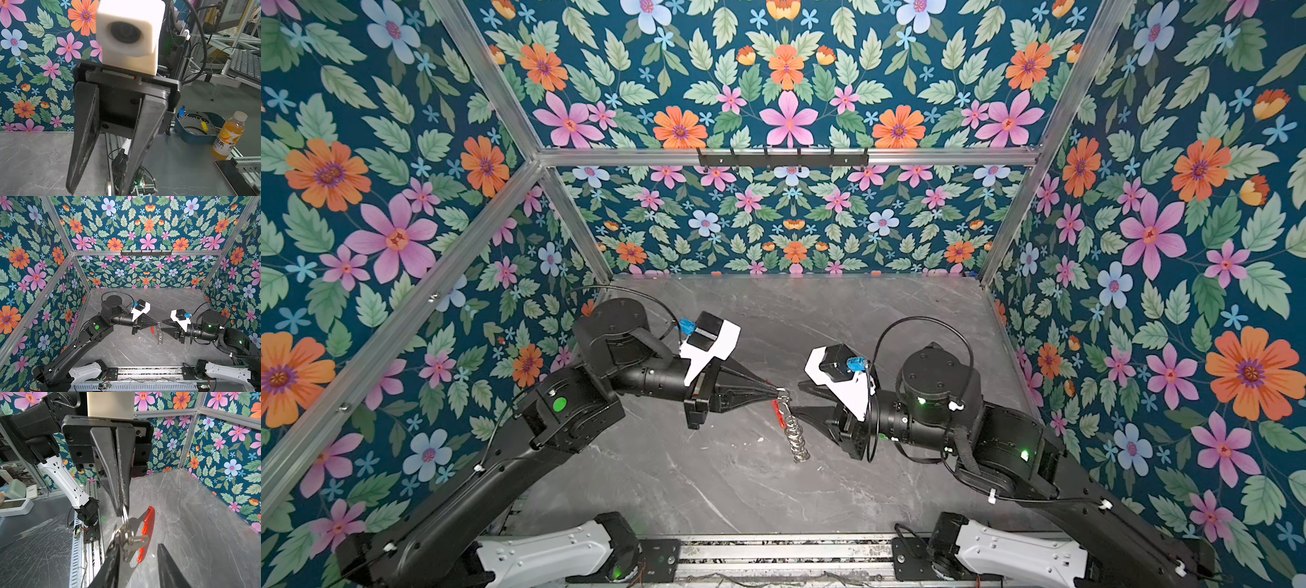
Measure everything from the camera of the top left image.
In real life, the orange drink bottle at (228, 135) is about 20.3 centimeters long.
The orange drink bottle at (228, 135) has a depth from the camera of 67.2 centimeters.
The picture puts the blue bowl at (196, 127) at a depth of 83.7 centimeters.
